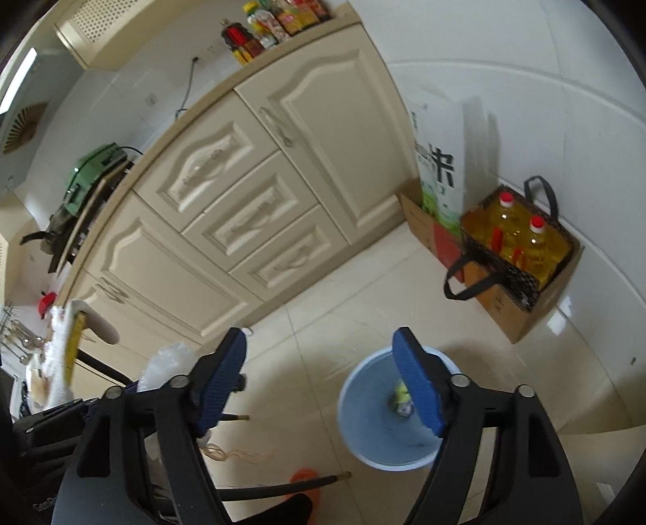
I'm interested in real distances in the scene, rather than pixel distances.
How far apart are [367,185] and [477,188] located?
0.384m

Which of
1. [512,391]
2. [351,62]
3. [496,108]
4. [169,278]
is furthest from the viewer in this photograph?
[169,278]

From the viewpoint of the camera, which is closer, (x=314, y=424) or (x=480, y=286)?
(x=480, y=286)

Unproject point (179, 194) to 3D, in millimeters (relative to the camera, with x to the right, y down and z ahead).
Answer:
(-386, -200, 602)

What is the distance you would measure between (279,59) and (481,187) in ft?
1.895

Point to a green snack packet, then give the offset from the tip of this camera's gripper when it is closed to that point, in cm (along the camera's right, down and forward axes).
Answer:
(401, 394), offset (21.6, 29.6, 42.6)

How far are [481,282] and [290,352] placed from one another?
0.688m

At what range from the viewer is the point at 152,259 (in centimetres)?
69.0

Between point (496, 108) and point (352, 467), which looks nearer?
point (496, 108)

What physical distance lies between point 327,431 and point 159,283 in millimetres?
740

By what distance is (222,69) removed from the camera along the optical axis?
31.03 inches

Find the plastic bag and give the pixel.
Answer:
[170, 360]

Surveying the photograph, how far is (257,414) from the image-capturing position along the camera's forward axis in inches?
30.26

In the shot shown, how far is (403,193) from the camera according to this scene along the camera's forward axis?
2.594 feet

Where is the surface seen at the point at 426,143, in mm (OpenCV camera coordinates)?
(254, -281, 487)

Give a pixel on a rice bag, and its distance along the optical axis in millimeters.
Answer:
(438, 170), 484 millimeters

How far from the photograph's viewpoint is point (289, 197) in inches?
28.47

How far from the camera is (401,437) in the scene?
49.4cm

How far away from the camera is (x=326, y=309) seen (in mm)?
904

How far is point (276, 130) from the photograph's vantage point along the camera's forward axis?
0.585 metres
